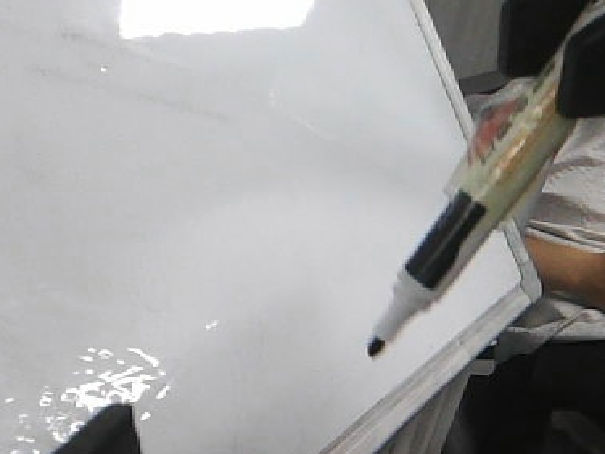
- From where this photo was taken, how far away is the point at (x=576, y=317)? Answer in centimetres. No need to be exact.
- 102 cm.
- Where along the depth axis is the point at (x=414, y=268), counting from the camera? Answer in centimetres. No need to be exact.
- 22 cm.
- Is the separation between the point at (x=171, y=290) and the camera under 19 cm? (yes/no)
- No.
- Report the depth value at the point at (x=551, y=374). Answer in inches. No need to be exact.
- 38 in.
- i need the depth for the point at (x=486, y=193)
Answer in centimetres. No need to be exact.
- 21 cm.
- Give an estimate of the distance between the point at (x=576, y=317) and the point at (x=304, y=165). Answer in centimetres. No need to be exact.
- 71 cm.
